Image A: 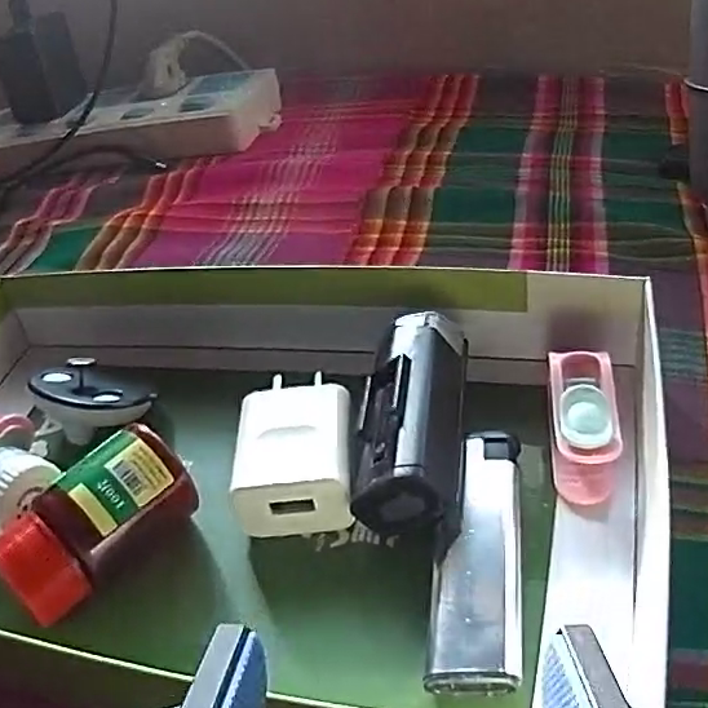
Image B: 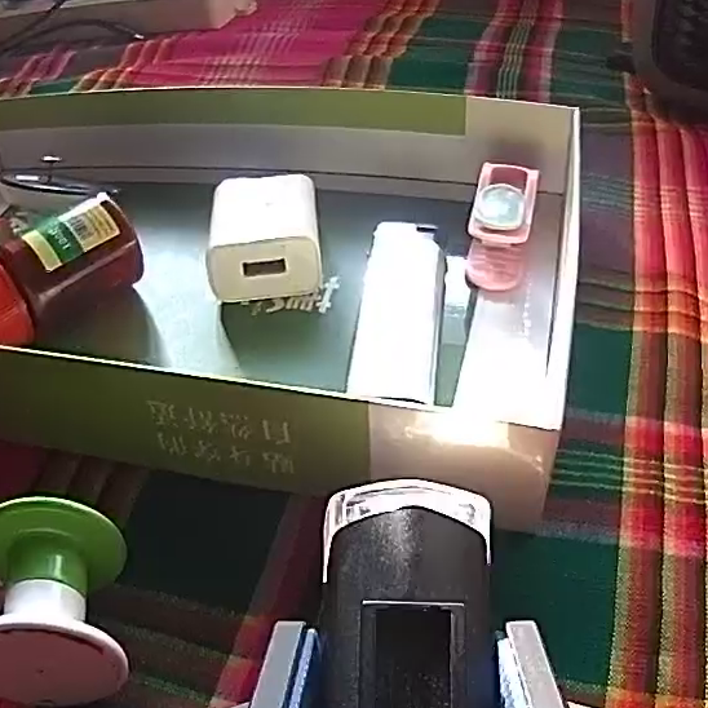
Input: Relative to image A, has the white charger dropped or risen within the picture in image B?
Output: Risen.
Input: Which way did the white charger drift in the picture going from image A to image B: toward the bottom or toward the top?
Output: Toward the top.
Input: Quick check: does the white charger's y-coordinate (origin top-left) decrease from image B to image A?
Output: No.
